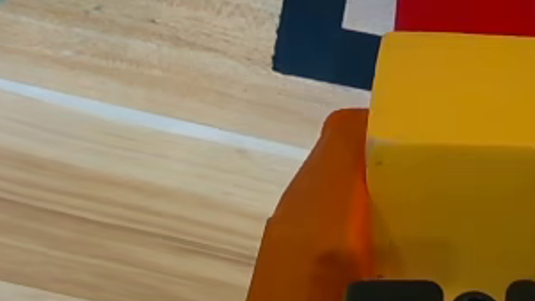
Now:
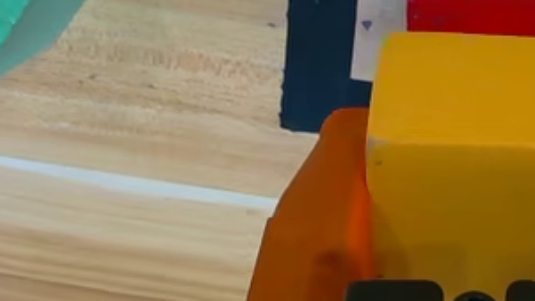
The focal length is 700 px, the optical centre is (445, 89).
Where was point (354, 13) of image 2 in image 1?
out of view
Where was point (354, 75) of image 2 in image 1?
[345, 25]
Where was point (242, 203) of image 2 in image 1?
[232, 142]
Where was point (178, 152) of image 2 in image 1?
[173, 87]
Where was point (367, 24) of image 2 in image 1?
out of view
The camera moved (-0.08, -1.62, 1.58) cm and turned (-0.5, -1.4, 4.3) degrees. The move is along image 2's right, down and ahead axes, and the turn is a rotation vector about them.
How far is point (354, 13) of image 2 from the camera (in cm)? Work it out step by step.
Match in image 1: out of view, so can't triangulate
Depth by eye ≈ 20.1 cm
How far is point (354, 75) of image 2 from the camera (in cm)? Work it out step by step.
Match in image 1: (345, 25)
Lens distortion: small
Without the rotation = (345, 25) rotated by (0.5, 1.4, -4.3) degrees = (358, 26)
Parallax in y = 26 - 75 = -49 px
Pixels from centre = 26 - 89 = -63 px
Depth = (focal length * move down - pixels from centre * move ahead) / parallax = (700 * (-1.62) - (-63) * 1.58) / (-49) = (-1134 - (-99.54)) / (-49) = -1034.46 / (-49) = 21.1 cm
